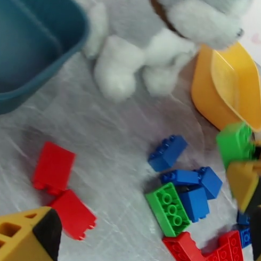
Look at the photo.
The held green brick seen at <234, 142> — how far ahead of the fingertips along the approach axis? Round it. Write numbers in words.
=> Eight centimetres
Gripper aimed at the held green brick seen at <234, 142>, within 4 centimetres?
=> No
